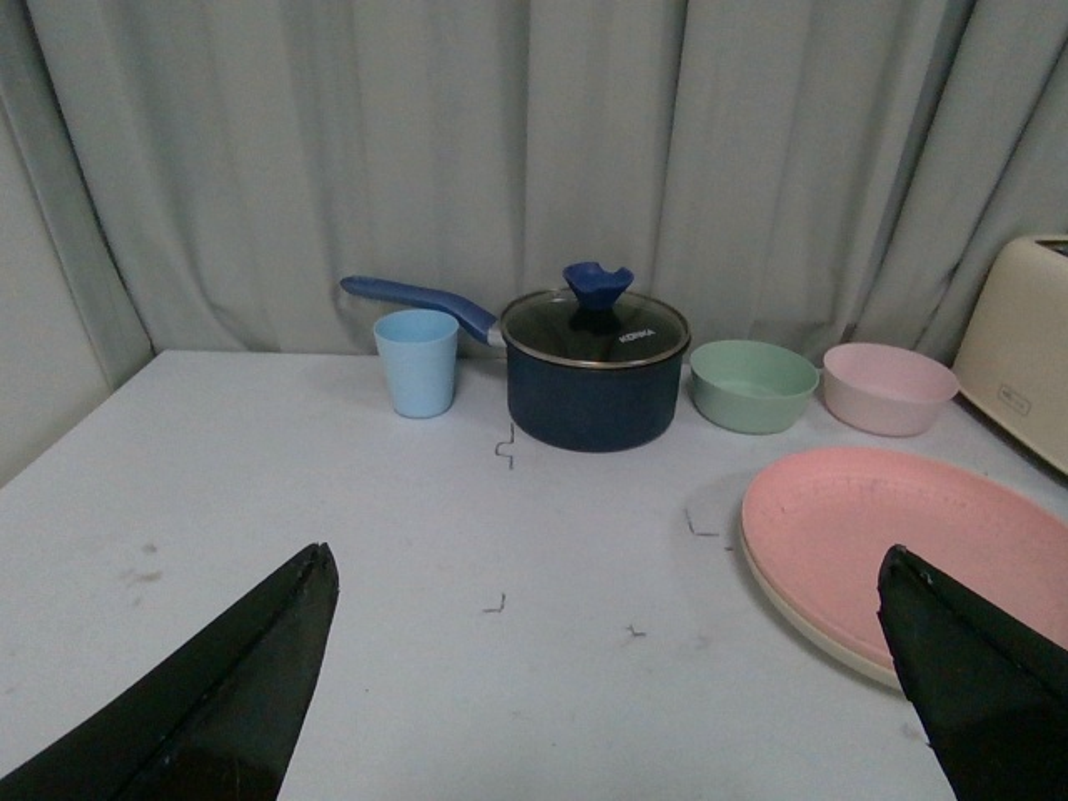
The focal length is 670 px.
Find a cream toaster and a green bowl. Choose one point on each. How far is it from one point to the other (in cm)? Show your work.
Cream toaster: pixel (1010, 366), depth ~ 60.1 cm
Green bowl: pixel (740, 371), depth ~ 68.1 cm
Gap in the image plane ~ 22.4 cm
Depth gap = 68.1 - 60.1 = 8.0 cm
Distance = sqrt(gap in the image plane**2 + depth gap**2) = sqrt(22.4**2 + 8.0**2) = 23.8 cm
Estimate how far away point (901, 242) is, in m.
0.635
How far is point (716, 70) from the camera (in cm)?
53.8
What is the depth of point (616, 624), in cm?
41.8
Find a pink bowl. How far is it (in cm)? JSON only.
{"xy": [891, 379], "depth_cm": 67.2}
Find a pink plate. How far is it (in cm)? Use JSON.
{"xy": [825, 513], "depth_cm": 50.1}
